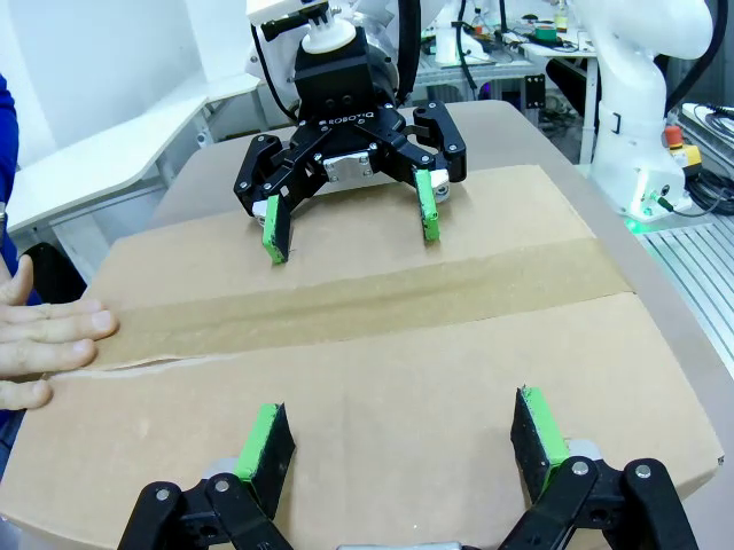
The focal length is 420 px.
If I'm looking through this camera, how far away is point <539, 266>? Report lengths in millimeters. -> 199 mm.
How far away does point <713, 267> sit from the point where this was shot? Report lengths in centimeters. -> 46.7 cm.
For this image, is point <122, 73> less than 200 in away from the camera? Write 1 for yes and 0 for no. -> 1
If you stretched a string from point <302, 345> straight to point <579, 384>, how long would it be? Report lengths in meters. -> 0.120 m.
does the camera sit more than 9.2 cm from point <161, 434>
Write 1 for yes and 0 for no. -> 1
